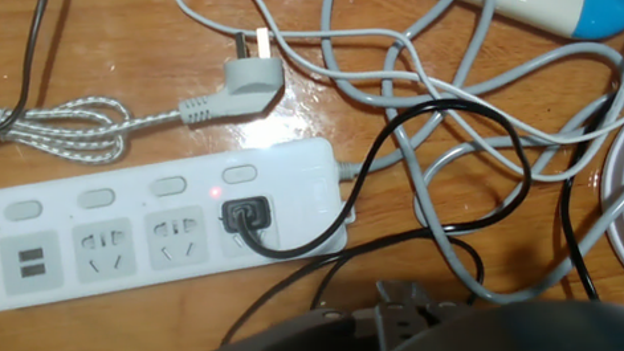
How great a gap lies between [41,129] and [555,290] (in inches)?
13.27

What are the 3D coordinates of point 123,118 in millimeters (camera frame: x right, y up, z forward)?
(-120, 36, 378)

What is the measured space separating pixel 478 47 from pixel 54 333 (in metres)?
0.317

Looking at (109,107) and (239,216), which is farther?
(109,107)

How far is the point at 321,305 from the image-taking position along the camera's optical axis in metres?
0.382

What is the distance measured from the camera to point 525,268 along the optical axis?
15.31 inches

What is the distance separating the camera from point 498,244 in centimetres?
38.9

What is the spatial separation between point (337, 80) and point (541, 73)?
0.136m

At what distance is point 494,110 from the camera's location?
0.362 meters

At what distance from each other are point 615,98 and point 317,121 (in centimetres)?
18.0

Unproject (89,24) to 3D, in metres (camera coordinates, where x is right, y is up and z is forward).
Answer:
(-0.144, 0.098, 0.382)

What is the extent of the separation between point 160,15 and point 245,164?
0.118 m

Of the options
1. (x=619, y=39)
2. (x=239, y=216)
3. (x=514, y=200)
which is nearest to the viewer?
(x=239, y=216)

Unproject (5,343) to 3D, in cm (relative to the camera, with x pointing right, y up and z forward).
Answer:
(-19.0, -10.5, 37.3)

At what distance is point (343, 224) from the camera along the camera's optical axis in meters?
0.361

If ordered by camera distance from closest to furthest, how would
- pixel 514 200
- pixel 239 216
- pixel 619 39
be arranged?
1. pixel 239 216
2. pixel 514 200
3. pixel 619 39

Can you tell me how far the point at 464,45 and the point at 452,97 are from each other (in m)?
0.045

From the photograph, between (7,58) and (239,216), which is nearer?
(239,216)

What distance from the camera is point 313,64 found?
0.365 m

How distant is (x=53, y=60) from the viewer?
14.97 inches

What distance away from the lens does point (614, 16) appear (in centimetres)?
37.2

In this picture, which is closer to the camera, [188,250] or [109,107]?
[188,250]

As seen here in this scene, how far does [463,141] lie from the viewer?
389mm
